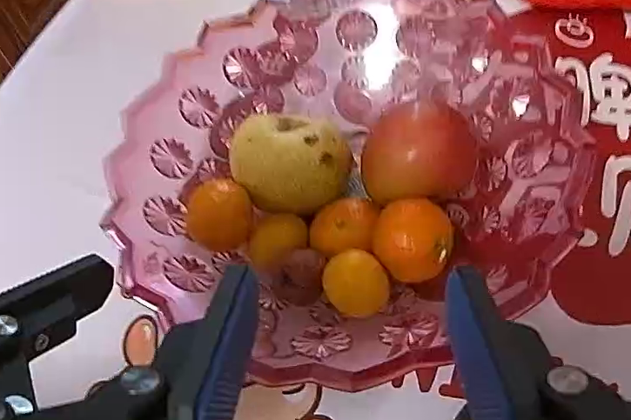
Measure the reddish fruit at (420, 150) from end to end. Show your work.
Real span ≈ 6.4 cm
Edge pixels: (361, 157), (477, 145)
Apparent span = sqrt((477 - 361)^2 + (157 - 145)^2) = 117 px
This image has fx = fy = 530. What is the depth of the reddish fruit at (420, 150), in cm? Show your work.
Distance = focal length * real span / apparent span = 530 * 6.4 / 117 = 29.0 cm
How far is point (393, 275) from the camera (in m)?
0.26
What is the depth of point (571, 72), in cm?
38.1
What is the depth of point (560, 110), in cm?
28.4
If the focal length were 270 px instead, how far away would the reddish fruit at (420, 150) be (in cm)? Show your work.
Distance = focal length * real span / apparent span = 270 * 6.4 / 117 = 14.8 cm
